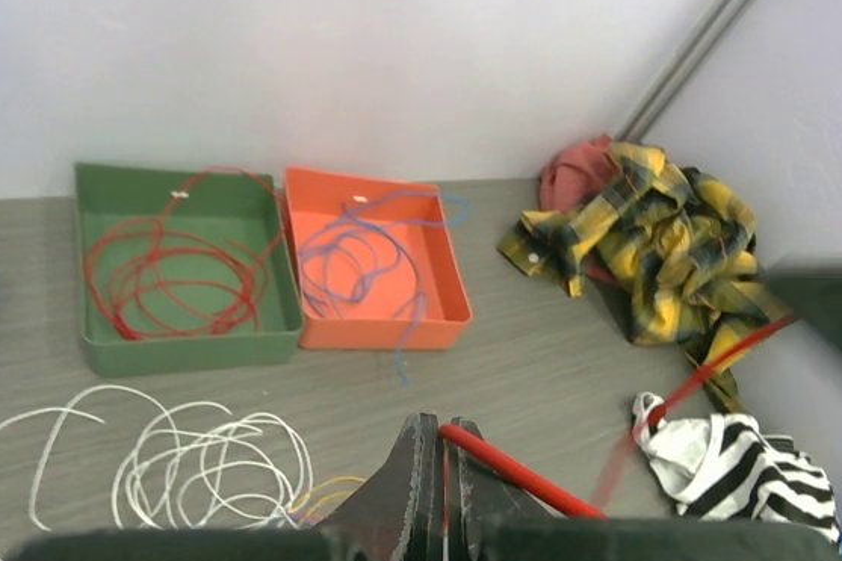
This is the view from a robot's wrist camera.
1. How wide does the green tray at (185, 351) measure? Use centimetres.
19.4 centimetres
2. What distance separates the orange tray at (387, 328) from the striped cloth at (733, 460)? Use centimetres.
41.3 centimetres
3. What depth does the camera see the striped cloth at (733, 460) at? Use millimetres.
664 millimetres
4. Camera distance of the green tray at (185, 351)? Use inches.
20.5 inches
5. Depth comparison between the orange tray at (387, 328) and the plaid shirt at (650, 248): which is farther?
the plaid shirt
